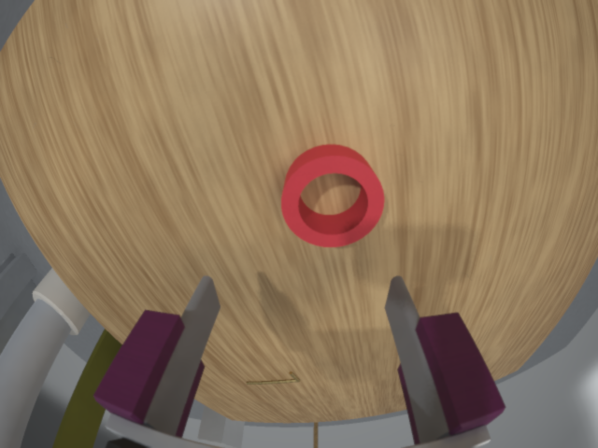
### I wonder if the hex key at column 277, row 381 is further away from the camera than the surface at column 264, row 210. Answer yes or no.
Yes.

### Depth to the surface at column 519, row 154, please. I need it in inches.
Approximately 4.3 inches.

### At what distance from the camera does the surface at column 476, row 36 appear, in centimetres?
Approximately 7.8 centimetres.

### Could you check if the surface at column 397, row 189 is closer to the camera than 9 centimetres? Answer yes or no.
No.

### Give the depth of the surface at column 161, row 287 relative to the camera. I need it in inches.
Approximately 7.0 inches.

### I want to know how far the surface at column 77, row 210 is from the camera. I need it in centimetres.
Approximately 14.0 centimetres.

